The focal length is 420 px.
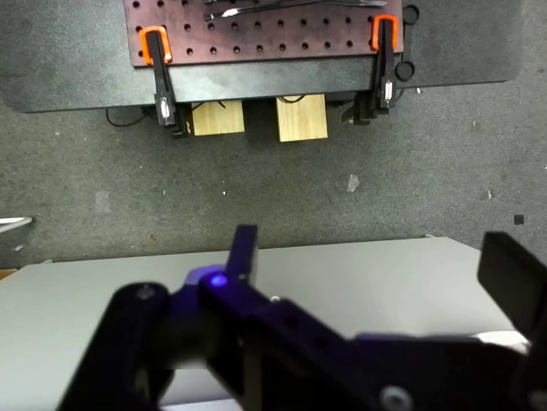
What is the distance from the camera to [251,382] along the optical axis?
102 mm

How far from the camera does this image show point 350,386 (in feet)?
0.243

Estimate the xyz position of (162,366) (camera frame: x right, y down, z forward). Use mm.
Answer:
(-30, 43, 112)

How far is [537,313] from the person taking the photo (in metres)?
0.122

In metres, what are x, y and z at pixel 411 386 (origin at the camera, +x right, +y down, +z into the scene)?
(0.028, 0.037, 0.084)

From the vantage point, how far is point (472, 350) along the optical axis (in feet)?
0.309

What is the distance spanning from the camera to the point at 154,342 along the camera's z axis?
0.104m

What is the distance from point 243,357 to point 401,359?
0.036 metres

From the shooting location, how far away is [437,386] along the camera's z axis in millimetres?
85

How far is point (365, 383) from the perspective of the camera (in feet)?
0.247

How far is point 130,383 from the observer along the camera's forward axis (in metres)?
0.084

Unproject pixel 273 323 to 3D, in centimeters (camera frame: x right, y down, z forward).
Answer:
(0.0, 2.7, 9.4)

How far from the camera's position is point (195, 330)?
0.117 m
